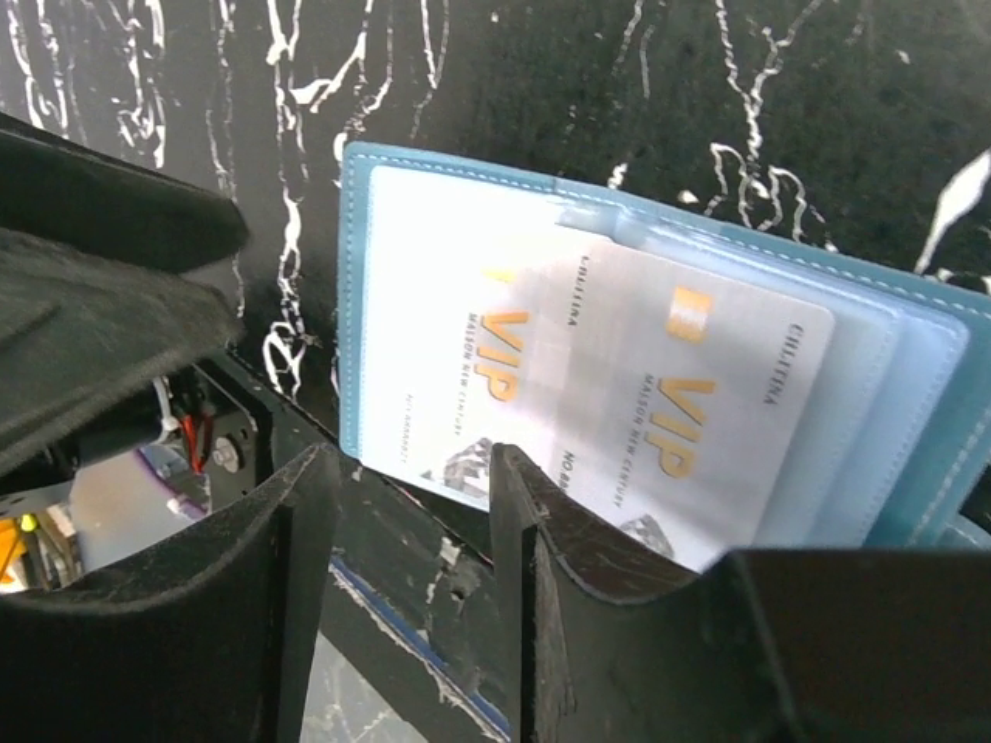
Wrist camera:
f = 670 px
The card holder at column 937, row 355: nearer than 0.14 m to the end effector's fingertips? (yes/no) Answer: Yes.
